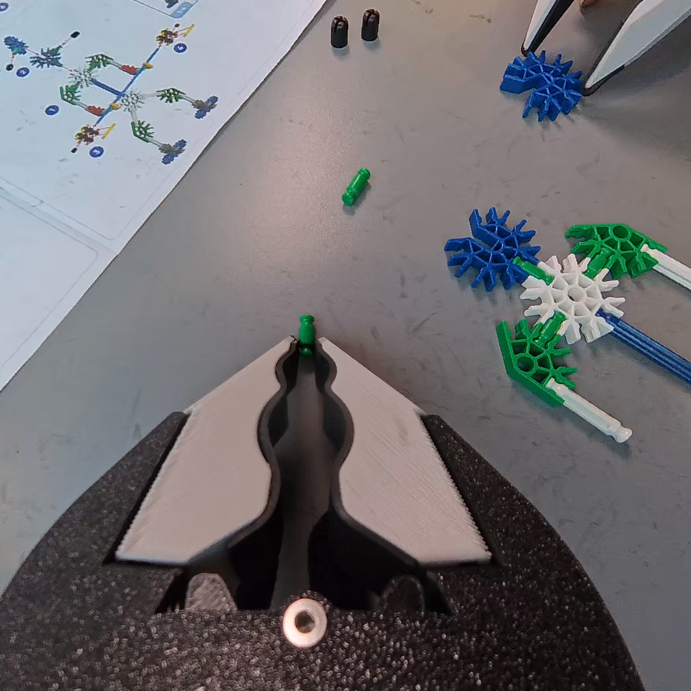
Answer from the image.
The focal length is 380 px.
farther item, point (511, 466) vs point (391, 540) = Point (511, 466)
point (99, 20) camera range = 0.217 m
distance point (212, 167) to point (167, 246) = 0.046 m
